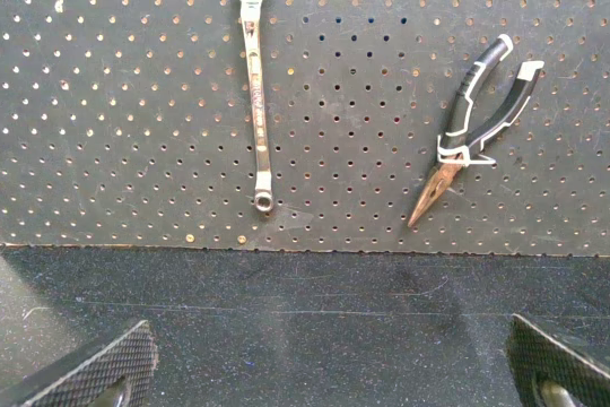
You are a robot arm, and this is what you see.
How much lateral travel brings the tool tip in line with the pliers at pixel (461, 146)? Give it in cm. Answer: right by 10.2 cm
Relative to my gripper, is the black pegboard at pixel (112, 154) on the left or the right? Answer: left
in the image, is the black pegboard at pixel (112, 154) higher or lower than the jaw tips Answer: higher
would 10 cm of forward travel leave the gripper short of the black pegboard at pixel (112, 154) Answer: yep
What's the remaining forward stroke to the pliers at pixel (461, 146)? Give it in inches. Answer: 9.1 in
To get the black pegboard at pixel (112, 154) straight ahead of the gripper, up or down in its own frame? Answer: down
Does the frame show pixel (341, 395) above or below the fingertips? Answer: below
